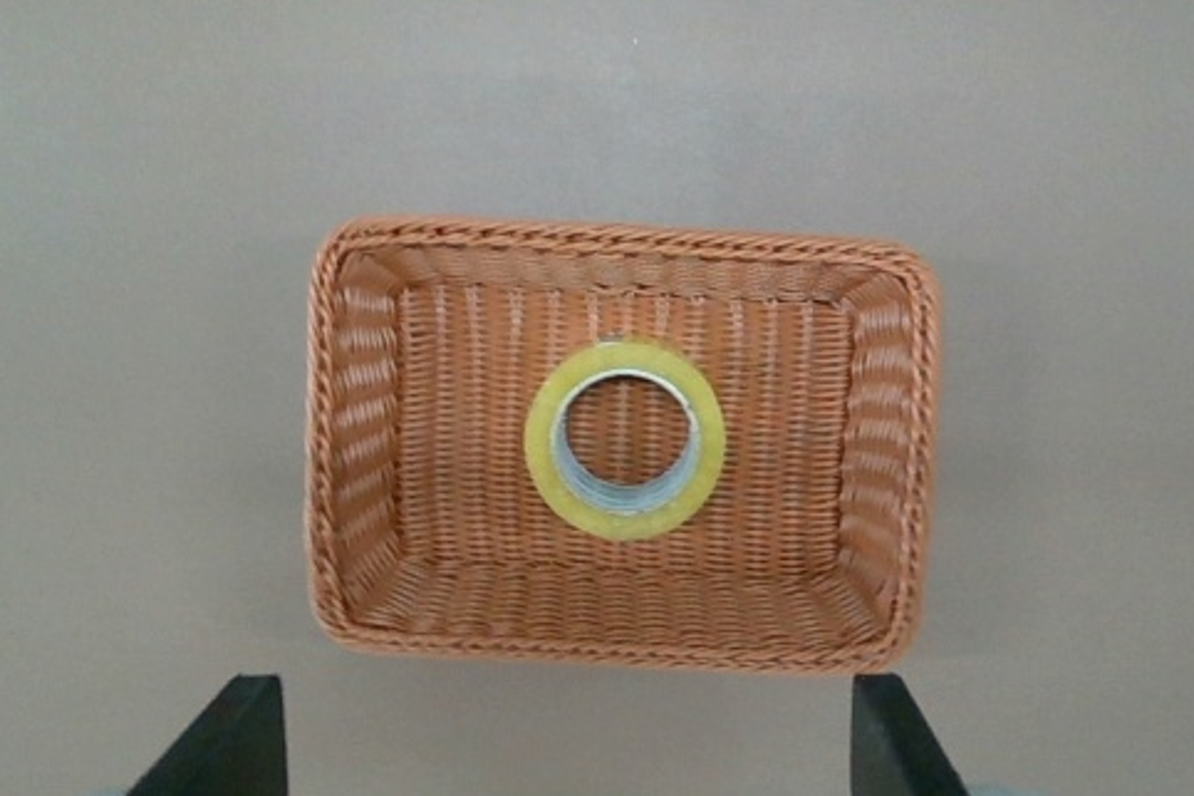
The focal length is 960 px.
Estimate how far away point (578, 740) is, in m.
0.61
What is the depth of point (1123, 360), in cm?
58.8
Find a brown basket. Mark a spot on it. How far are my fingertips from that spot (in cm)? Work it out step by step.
Where the fingertips would meet: pixel (571, 696), depth ≈ 16.4 cm
Brown basket: pixel (444, 321), depth ≈ 57.9 cm
Forward = object depth - fingertip depth = 57.9 - 16.4 = 41.5 cm
Right of the fingertips ≈ -10.3 cm
Down from the fingertips ≈ -6.9 cm
Straight-line distance = sqrt(forward^2 + right^2 + down^2) = sqrt(41.5^2 + (-10.3)^2 + (-6.9)^2) = 43.3 cm
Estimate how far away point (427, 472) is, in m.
0.59
